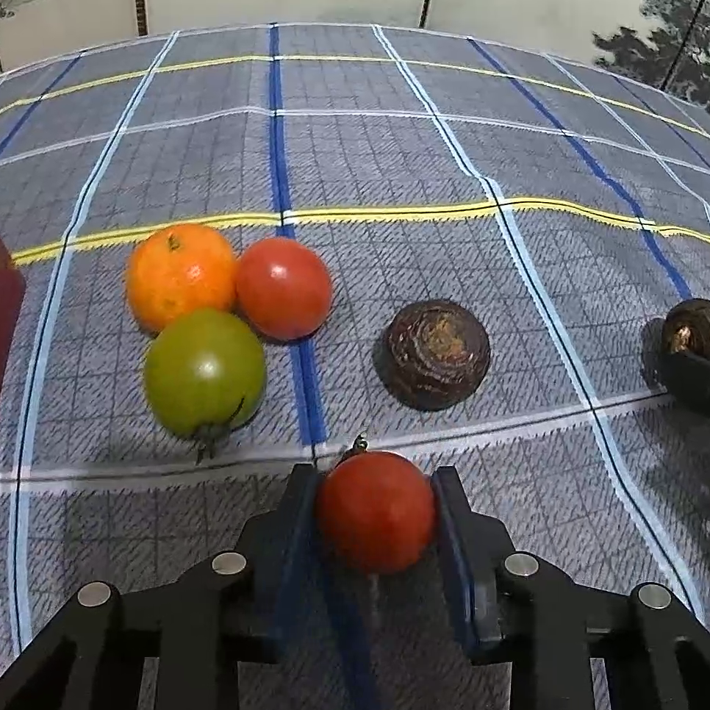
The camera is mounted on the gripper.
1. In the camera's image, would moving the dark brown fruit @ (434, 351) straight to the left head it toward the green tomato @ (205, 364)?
Yes.
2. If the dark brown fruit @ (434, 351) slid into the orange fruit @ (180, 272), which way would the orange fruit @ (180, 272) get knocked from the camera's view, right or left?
Left.
